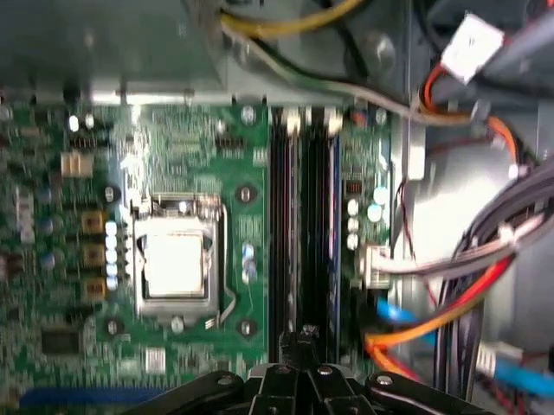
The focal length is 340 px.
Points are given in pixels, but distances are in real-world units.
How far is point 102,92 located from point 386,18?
6.64 inches

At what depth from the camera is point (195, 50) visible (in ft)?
0.456

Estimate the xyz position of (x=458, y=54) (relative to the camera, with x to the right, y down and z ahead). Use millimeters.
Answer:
(66, -57, 122)

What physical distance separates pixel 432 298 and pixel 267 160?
0.426 ft

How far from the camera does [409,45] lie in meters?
0.195

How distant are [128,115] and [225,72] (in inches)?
2.31

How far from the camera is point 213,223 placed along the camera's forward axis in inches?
7.38

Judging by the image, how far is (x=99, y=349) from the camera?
0.194 m

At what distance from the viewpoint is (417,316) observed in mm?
210

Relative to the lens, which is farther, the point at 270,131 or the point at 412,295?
the point at 412,295

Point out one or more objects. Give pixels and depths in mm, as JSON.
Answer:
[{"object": "silver processor socket", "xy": [175, 264], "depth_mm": 186}]

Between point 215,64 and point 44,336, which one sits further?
point 44,336

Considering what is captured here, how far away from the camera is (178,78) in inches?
6.81

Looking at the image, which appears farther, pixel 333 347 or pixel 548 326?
pixel 548 326

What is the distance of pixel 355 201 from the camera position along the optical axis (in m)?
0.185

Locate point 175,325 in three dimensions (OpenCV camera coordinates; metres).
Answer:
(-0.056, 0.063, 0.190)

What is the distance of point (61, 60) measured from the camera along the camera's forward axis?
0.490 feet

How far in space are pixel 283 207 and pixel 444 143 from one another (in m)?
0.105
